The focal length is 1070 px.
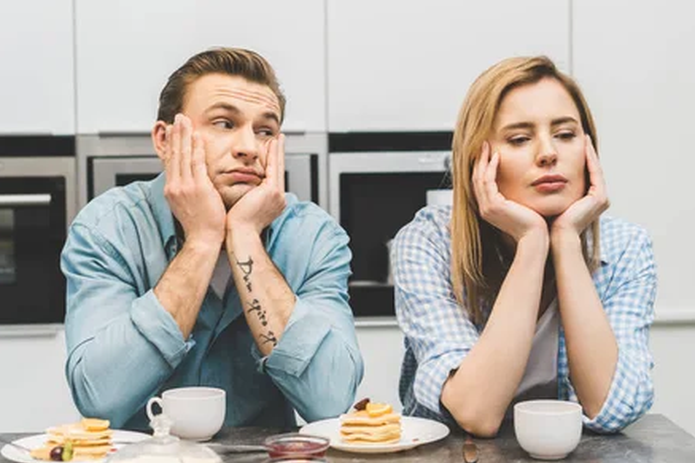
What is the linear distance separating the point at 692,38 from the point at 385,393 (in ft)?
4.64

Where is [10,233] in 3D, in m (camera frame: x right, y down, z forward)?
(-0.99, 0.00, 3.17)

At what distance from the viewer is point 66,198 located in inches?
124

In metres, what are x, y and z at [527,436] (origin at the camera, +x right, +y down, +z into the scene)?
(0.25, 0.28, 1.48)

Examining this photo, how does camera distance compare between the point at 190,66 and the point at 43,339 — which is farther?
the point at 43,339

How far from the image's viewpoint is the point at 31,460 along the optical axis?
57.7 inches

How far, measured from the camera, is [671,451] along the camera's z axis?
1542 millimetres

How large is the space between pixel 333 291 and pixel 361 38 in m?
1.40

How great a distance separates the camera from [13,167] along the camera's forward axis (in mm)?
3127

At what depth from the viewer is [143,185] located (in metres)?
2.10

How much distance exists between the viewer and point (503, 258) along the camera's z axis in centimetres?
206

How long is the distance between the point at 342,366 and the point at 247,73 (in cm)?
58

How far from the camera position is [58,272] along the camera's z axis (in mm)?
3174

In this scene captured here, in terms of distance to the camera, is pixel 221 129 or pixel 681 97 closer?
pixel 221 129

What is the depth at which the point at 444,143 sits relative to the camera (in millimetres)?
3209

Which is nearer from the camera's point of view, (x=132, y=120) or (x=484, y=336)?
(x=484, y=336)

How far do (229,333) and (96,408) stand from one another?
1.04 ft

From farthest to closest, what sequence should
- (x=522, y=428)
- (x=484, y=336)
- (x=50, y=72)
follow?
(x=50, y=72)
(x=484, y=336)
(x=522, y=428)

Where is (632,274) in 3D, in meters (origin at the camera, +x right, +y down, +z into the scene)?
(0.51, 0.08, 1.90)

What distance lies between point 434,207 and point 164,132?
538 mm

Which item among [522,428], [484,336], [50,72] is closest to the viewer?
[522,428]

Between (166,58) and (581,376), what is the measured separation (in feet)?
6.04

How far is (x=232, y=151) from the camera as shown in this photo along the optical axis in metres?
2.00
